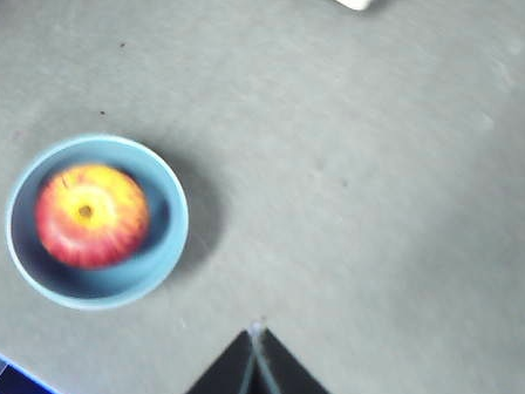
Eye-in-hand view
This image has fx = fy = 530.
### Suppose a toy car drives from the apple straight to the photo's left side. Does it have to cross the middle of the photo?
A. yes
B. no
B

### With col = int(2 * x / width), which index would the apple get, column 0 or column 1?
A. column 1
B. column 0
B

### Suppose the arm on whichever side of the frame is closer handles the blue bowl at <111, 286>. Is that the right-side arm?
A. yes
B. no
B

